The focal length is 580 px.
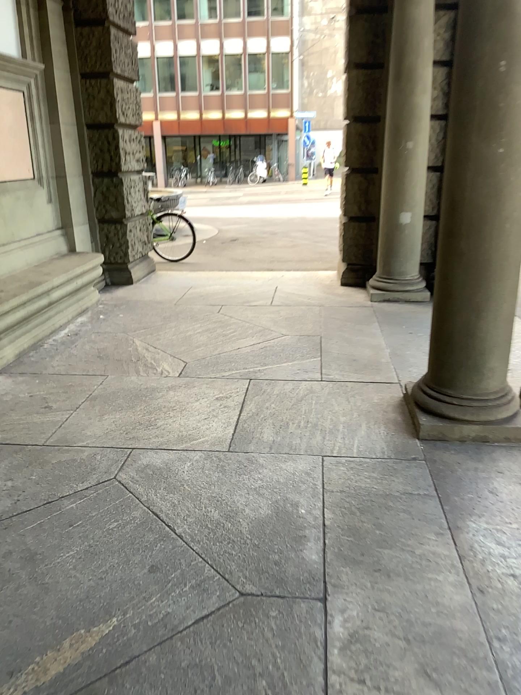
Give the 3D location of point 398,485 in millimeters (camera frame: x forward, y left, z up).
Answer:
(2652, -640, -670)

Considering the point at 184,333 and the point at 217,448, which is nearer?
the point at 217,448

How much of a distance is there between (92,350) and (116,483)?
2014 mm

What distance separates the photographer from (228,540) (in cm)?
230

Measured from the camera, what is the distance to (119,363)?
4.23 metres

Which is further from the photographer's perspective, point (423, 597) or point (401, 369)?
point (401, 369)

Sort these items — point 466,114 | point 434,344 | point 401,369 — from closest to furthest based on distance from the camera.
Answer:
point 466,114 < point 434,344 < point 401,369

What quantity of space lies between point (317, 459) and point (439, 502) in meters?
0.63

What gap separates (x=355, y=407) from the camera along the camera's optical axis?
11.4ft

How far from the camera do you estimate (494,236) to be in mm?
2758

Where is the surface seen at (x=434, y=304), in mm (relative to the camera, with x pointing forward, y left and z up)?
(3117, -943, 193)

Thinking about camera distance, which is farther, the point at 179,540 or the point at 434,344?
the point at 434,344

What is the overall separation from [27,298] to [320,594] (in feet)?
11.1

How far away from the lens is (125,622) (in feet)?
6.25

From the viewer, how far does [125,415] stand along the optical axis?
340 centimetres

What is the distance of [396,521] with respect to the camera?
7.87 feet

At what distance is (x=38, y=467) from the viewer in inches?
112

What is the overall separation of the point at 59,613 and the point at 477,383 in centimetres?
222

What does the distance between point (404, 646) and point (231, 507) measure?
3.09 feet

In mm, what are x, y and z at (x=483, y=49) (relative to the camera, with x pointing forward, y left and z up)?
(2633, -1019, 1325)

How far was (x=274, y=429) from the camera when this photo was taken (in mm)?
3219

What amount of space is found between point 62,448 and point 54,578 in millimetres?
1009

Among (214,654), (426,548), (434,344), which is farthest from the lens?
(434,344)
